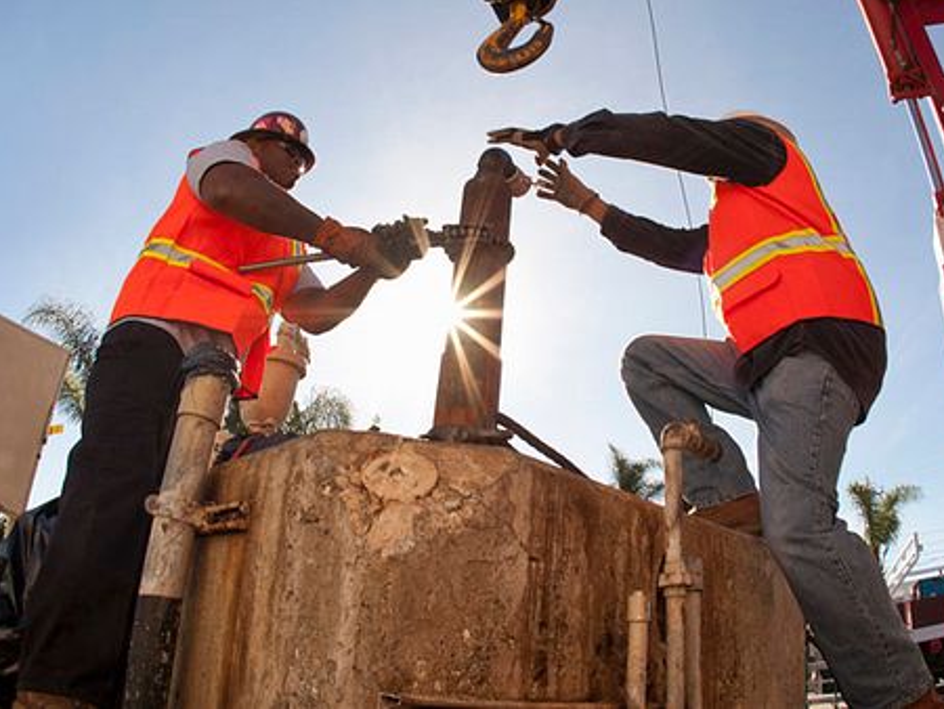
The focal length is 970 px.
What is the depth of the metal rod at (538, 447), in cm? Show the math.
Opposite edges: (495, 415), (587, 478)
Real span ≈ 35.5 cm
Span in pixels = √((587 - 495)² + (478 - 415)²) = 112 px
Distance = focal length · real span / span in pixels = 970 · 35.5 / 112 = 307.5 cm
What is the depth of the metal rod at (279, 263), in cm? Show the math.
Opposite edges: (239, 271), (328, 255)
Real span ≈ 27.9 cm
Span in pixels = √((328 - 239)² + (271 - 255)²) = 90 px
Distance = focal length · real span / span in pixels = 970 · 27.9 / 90 = 300.7 cm
